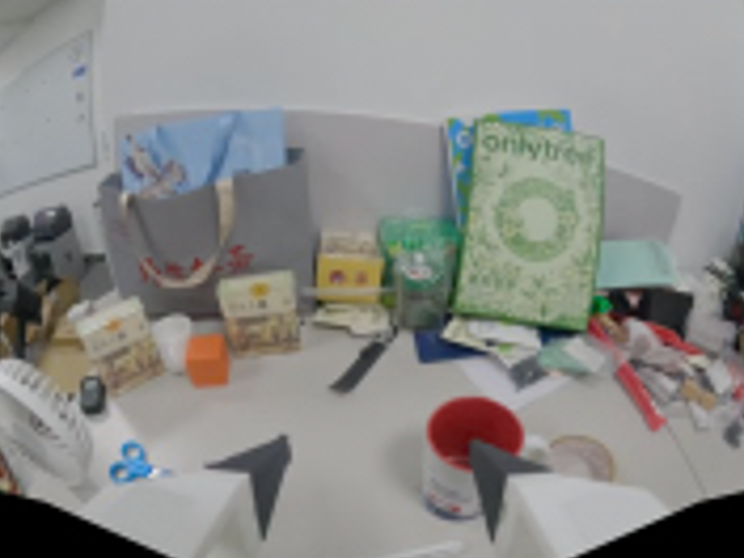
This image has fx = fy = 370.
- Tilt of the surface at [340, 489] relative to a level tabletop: 0 degrees
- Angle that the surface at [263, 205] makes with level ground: 87 degrees
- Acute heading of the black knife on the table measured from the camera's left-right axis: 59 degrees
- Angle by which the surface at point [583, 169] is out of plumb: 27 degrees
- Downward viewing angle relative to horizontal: 30 degrees
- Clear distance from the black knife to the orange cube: 133 mm
